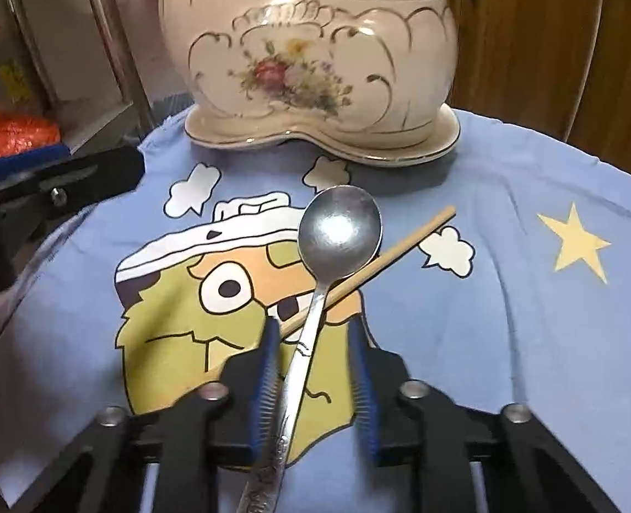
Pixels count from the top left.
In this image, the depth of the surface at (567, 95) is roughly 721 millimeters.
In this image, the depth of the ceramic holder @ (315, 54) is roughly 140 millimeters.
In this image, the depth of the spoon @ (339, 234) is roughly 152 millimeters.
In this image, the depth of the chopstick @ (372, 266) is roughly 154 millimeters.
In this image, the depth of the surface at (119, 46) is roughly 361 millimeters.
